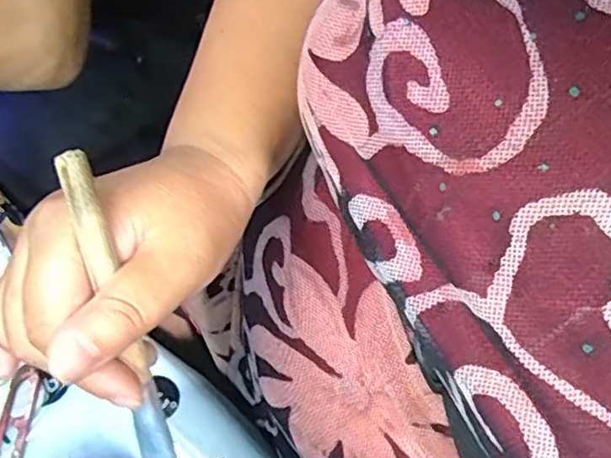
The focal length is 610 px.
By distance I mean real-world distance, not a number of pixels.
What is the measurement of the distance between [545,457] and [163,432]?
0.141 meters

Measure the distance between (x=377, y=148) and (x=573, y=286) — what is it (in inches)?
3.35

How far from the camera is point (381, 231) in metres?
0.228

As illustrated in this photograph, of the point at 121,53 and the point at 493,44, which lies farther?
the point at 121,53

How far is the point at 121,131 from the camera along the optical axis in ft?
2.214

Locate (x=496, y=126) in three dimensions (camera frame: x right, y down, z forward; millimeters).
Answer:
(60, -32, 190)

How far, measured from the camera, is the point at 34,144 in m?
0.640

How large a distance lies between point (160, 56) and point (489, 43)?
58.5cm

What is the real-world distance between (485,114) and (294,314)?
163 mm

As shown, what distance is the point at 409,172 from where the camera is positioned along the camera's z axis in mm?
212

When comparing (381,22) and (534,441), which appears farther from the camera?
(381,22)

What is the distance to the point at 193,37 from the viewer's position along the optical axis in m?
0.737

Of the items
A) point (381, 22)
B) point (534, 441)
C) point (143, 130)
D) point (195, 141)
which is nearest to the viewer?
point (534, 441)

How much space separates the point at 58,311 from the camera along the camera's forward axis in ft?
0.692

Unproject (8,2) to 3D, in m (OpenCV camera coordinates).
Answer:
(-0.201, -0.153, 0.405)

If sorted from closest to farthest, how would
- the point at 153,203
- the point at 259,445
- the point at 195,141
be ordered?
the point at 153,203 → the point at 195,141 → the point at 259,445

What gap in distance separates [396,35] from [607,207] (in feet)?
0.293

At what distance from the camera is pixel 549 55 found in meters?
0.175

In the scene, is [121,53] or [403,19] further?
[121,53]

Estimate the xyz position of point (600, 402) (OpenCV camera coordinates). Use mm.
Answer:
(82, 48, 171)

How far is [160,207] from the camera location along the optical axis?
0.762 feet

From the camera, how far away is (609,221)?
0.169 m

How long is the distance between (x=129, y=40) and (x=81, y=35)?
22.8 cm
